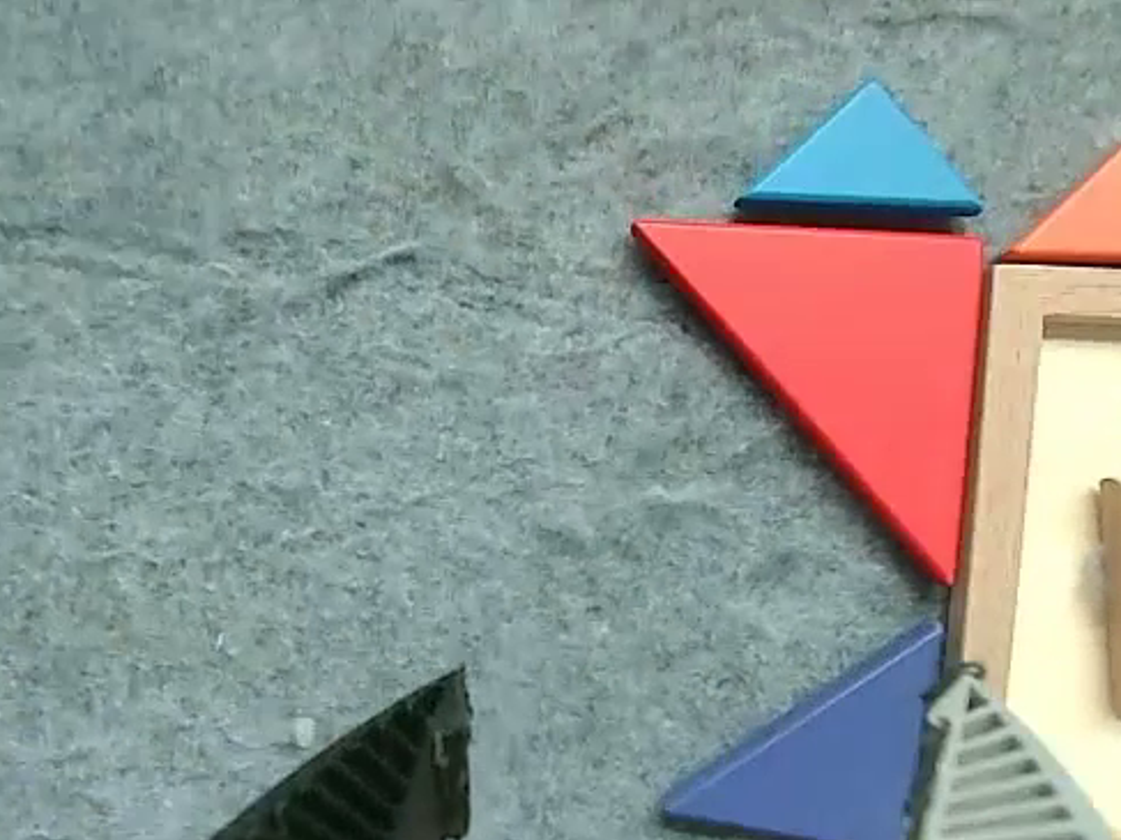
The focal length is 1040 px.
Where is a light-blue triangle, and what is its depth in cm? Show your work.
Location: (866, 171)
Endpoints: (859, 208), (862, 86)
Span in the image = sqrt((862 - 859)^2 + (208 - 86)^2) = 122 px
Actual span ≈ 2.3 cm
Depth = focal length * actual span / span in the image = 1040 * 2.3 / 122 = 19.6 cm
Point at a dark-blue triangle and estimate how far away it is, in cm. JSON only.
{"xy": [822, 760], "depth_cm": 20.8}
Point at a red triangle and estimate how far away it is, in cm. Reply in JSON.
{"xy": [845, 369], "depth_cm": 20.5}
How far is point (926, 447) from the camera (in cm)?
20.5
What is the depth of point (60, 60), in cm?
21.6
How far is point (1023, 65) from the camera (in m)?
0.211
